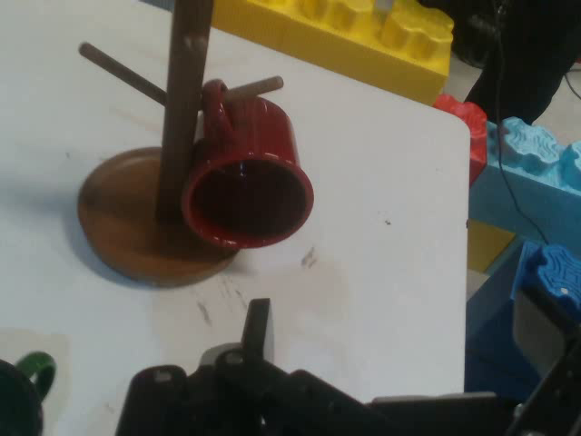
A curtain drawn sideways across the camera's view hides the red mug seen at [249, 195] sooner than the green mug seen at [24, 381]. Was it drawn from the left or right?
right
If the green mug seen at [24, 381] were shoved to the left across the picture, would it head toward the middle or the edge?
the edge
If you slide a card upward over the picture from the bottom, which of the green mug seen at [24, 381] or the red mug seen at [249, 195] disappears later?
the red mug
